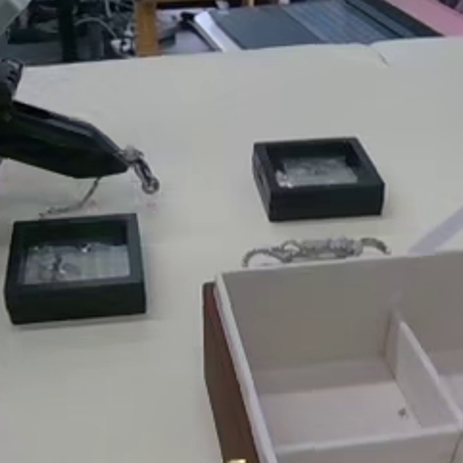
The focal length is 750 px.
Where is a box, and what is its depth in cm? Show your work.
Position in the image: (73, 268)
Opposite edges: (6, 274), (142, 263)
Span in pixels = √((142 - 6)² + (274 - 263)²) = 136 px
Actual span ≈ 6.9 cm
Depth = focal length · actual span / span in pixels = 750 · 6.9 / 136 = 38.1 cm
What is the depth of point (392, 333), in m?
0.320
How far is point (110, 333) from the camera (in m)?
0.372
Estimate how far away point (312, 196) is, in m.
0.443
